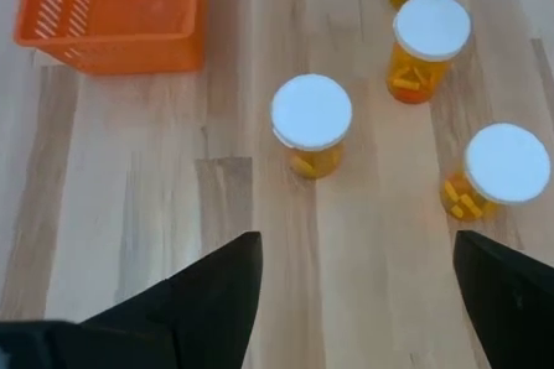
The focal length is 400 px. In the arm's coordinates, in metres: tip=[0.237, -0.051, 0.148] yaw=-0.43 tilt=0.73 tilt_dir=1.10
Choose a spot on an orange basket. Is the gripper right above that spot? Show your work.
Orange basket: pixel (113, 15)
Spot straight below the gripper: (335, 302)
Gap right in the image ≈ -0.175 m
Gap up in the image ≈ 0.218 m
Image right, in the arm's axes = (cos(yaw), sin(yaw)) = (cos(-0.43), sin(-0.43)) = (0.909, -0.417)
Image up, in the arm's axes = (-sin(yaw), cos(yaw)) = (0.417, 0.909)
Move = gap right × image right + gap up × image up = -0.175 × (0.909, -0.417) + 0.218 × (0.417, 0.909) = (-0.068, 0.271) m
New position = tip + move = (0.237, -0.051) + (-0.068, 0.271) = (0.169, 0.220) m
Length of the move = √((-0.068)² + 0.271²) = 0.279 m
Lined up (within 0.02 m)? 0.279 ≥ 0.02, so no
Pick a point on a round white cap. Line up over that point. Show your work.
Round white cap: pixel (431, 19)
Spot straight below the gripper: (335, 302)
Gap right in the image ≈ 0.056 m
Gap up in the image ≈ 0.158 m
Image right, in the arm's axes = (cos(yaw), sin(yaw)) = (cos(-0.43), sin(-0.43)) = (0.909, -0.417)
Image up, in the arm's axes = (-sin(yaw), cos(yaw)) = (0.417, 0.909)
Move = gap right × image right + gap up × image up = 0.056 × (0.909, -0.417) + 0.158 × (0.417, 0.909) = (0.117, 0.120) m
New position = tip + move = (0.237, -0.051) + (0.117, 0.120) = (0.354, 0.069) m
Length of the move = √(0.117² + 0.120²) = 0.168 m
Already lined up (within 0.02 m)? 0.168 ≥ 0.02, so no
